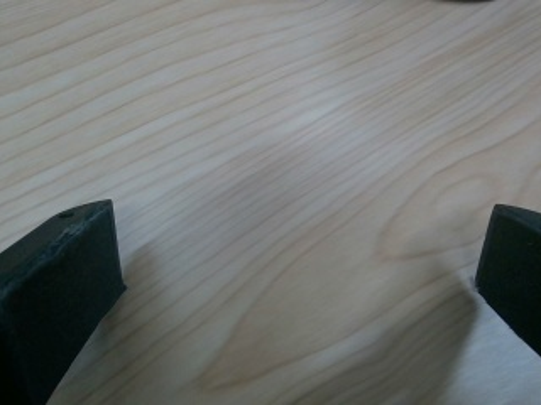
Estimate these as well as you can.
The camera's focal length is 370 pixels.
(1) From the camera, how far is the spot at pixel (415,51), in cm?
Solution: Somewhere near 13.4 centimetres.
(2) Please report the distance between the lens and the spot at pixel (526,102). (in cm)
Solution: About 12.8 centimetres from the camera.
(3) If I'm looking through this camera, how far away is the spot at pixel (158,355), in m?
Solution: Depth: 0.091 metres.
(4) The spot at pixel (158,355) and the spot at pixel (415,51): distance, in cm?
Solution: That's roughly 13.1 centimetres.
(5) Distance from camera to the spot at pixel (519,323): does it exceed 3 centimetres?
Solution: yes
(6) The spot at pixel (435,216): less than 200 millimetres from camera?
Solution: yes
